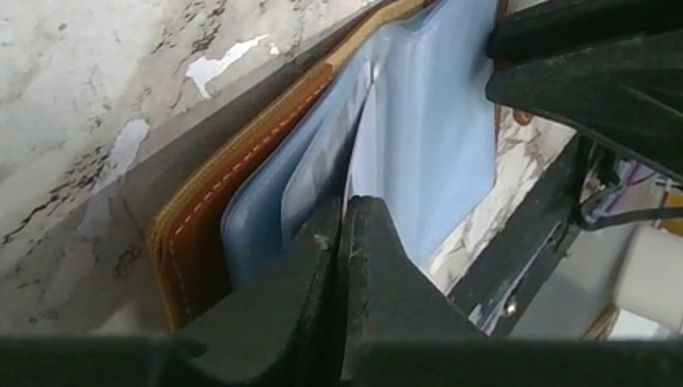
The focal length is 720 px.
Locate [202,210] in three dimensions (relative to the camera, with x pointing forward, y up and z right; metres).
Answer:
(0.131, -0.003, -0.025)

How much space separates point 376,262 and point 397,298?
1.4 cm

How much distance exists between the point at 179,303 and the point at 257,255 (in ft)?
0.054

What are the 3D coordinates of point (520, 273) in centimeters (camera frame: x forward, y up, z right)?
(40.8, -4.5, 10.2)

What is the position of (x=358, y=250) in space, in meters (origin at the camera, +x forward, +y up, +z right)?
(0.111, -0.009, 0.003)

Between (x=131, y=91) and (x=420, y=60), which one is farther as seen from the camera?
(x=420, y=60)

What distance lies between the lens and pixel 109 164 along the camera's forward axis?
0.404 feet

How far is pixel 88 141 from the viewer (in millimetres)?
117

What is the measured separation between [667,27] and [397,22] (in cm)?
8.5

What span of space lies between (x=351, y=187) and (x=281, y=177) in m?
0.028

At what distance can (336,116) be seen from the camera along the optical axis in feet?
0.514

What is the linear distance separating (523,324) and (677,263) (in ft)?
1.272

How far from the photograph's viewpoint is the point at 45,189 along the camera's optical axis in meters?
0.114

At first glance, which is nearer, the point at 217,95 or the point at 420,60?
the point at 217,95

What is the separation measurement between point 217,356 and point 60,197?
5.8 cm

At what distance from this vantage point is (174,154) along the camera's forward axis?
0.442 ft

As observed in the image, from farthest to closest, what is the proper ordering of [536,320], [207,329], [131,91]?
1. [536,320]
2. [131,91]
3. [207,329]

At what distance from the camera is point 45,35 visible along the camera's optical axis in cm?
10.2

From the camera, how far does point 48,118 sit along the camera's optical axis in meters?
0.109

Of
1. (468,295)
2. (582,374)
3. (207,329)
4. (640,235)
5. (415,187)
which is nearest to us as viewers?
(582,374)

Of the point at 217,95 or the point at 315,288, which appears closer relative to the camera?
the point at 315,288

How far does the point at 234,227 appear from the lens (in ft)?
0.433

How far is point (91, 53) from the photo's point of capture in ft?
0.359
